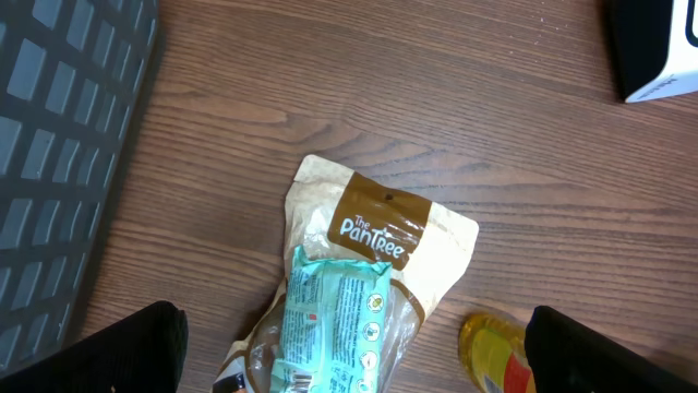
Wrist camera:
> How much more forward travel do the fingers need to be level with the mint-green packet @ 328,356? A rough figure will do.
10 cm more.
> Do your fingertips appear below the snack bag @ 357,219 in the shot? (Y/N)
Y.
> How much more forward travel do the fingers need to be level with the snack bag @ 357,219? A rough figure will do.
17 cm more.
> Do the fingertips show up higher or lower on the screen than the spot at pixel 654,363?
The fingertips are higher in the picture.
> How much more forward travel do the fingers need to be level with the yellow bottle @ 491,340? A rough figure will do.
12 cm more.
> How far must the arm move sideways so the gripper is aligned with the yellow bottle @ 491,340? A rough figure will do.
Roughly 11 cm to the right for the yellow bottle @ 491,340.
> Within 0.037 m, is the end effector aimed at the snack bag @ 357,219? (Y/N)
N
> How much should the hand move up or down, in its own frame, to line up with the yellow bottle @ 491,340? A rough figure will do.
The up/down offset of the yellow bottle @ 491,340 from the tool axis, in the gripper's own frame, is 14 cm down.
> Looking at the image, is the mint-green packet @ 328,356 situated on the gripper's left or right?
From what I can see, left.
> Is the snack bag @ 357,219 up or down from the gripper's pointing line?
To aim directly at the snack bag @ 357,219, the end effector must shift, in its own frame, down.
